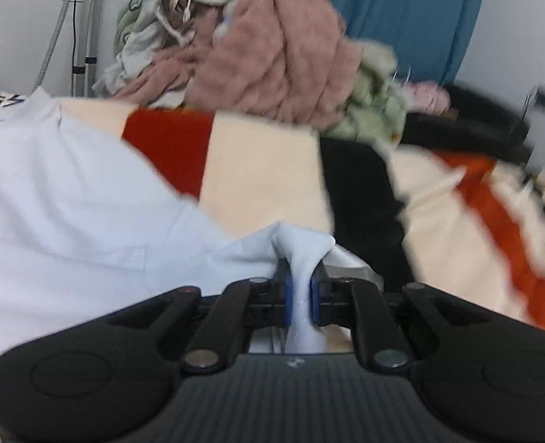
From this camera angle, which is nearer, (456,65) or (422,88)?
(422,88)

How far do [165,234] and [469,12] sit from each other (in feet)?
6.235

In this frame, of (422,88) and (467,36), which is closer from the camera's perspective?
(422,88)

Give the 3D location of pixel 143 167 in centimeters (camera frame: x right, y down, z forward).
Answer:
(-10.4, -4.1, 24.1)

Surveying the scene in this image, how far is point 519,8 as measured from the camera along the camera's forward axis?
37.82 inches

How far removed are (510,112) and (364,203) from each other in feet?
4.246

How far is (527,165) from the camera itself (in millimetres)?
1065

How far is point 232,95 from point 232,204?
0.557m

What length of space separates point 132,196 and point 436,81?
5.881 ft

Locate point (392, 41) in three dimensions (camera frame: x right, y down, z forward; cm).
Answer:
(57.8, -87.2, 132.6)

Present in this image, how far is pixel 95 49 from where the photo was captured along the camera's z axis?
1002 millimetres

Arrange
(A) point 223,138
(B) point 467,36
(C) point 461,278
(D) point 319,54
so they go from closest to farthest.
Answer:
(C) point 461,278
(A) point 223,138
(D) point 319,54
(B) point 467,36

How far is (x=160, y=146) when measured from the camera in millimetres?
287

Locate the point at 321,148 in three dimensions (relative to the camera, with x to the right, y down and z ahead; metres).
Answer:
(0.054, -0.080, 0.347)

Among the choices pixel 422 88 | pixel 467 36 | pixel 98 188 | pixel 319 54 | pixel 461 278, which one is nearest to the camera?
pixel 98 188

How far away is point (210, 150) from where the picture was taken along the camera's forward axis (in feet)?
0.991

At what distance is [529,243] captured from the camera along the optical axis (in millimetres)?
308

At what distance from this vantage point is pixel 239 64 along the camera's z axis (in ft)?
2.357

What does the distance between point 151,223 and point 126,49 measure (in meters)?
0.899

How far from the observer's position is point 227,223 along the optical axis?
0.243 m

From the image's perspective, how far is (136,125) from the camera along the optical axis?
297mm

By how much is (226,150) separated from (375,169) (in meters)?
0.164

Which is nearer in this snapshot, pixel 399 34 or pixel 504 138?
pixel 504 138
